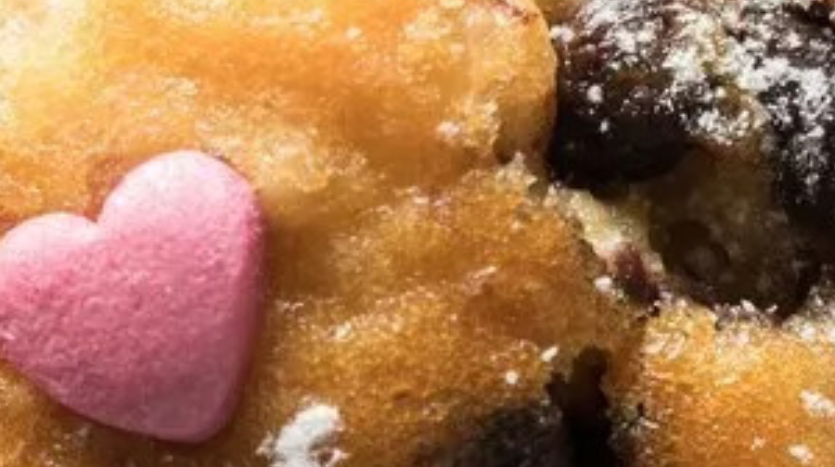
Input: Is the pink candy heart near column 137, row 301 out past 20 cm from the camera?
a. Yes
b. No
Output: b
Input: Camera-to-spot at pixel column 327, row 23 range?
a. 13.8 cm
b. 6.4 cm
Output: a
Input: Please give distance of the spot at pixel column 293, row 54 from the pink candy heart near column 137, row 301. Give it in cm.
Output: 1.1 cm.
